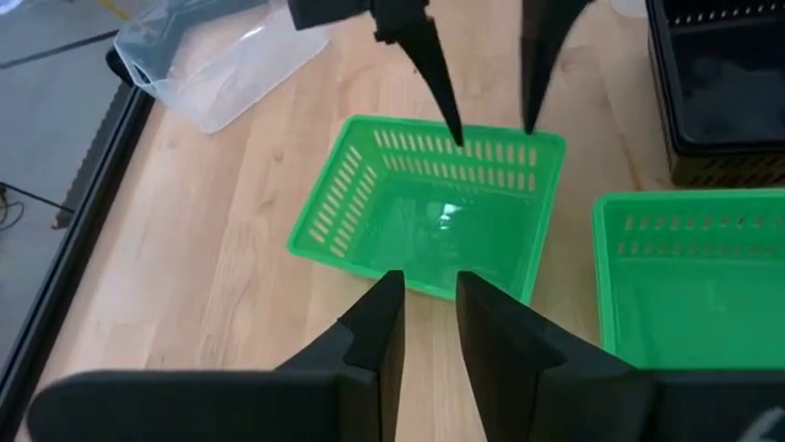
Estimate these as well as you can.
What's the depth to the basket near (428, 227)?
The basket sits about 296 mm away.
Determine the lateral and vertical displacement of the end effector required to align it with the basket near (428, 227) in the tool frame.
Move the gripper 14 mm to the right and 47 mm down.
